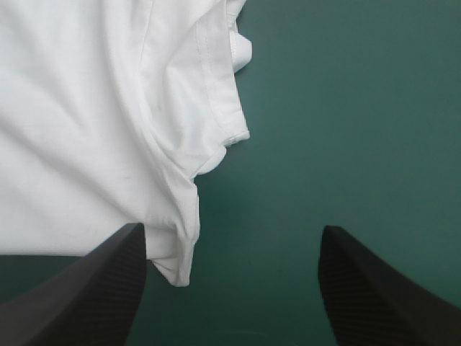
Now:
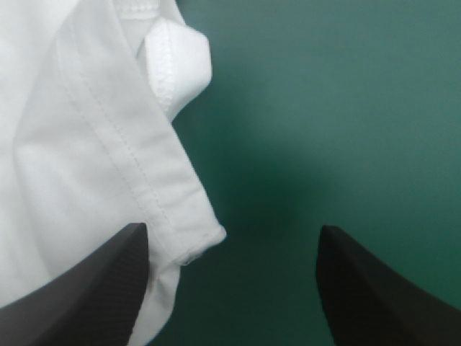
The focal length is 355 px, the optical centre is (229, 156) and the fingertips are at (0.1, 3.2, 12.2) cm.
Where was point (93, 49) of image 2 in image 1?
[213, 28]
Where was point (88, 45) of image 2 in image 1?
[211, 26]
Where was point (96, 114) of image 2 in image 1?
[205, 57]
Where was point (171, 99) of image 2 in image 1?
[233, 62]
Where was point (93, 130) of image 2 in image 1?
[201, 65]
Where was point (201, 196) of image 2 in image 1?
[240, 113]
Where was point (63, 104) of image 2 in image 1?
[193, 50]
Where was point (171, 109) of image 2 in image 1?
[233, 67]
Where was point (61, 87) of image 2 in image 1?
[195, 42]
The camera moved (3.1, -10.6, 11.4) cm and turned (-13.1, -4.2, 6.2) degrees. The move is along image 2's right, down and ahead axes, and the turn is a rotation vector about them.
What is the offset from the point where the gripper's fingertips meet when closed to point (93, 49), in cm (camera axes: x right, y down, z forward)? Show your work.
Same point in image 1: (213, 28)
Lens distortion: small
With the camera's turn undone = (213, 28) rotated by (13.1, 4.2, -6.2) degrees = (219, -72)
Disparity in x = 219 - 93 = 126 px
Pixels from centre = 219 - 229 = -10 px
Depth = (focal length * move right - pixels from centre * move ahead) / disparity = (355 * 3.1 - (-10) * 11.4) / 126 = (1100.5 - (-114)) / 126 = 1214.5 / 126 = 9.6 cm
Right of the camera = (x - centre x) * depth / focal length = (93 - 229) * 9.6 / 355 = -3.7 cm
Down from the camera = (y - centre y) * depth / focal length = (49 - 156) * 9.6 / 355 = -2.9 cm
Offset = (right, down, depth) - fingertips = (-3.7, -2.9, 9.6) - (0.1, 3.2, 12.2) = (-3.8, -6.1, -2.6) cm
Is that point where the fingertips would close? no
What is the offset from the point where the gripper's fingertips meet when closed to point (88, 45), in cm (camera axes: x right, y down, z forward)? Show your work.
Same point in image 1: (211, 26)
Lens distortion: small
With the camera's turn undone = (211, 26) rotated by (13.1, 4.2, -6.2) degrees = (216, -74)
Disparity in x = 216 - 88 = 128 px
Pixels from centre = 216 - 229 = -13 px
Depth = (focal length * move right - pixels from centre * move ahead) / disparity = (355 * 3.1 - (-13) * 11.4) / 128 = (1100.5 - (-148.2)) / 128 = 1248.7 / 128 = 9.8 cm
Right of the camera = (x - centre x) * depth / focal length = (88 - 229) * 9.8 / 355 = -3.9 cm
Down from the camera = (y - centre y) * depth / focal length = (45 - 156) * 9.8 / 355 = -3.1 cm
Offset = (right, down, depth) - fingertips = (-3.9, -3.1, 9.8) - (0.1, 3.2, 12.2) = (-4.0, -6.3, -2.4) cm
Is that point where the fingertips would close? no
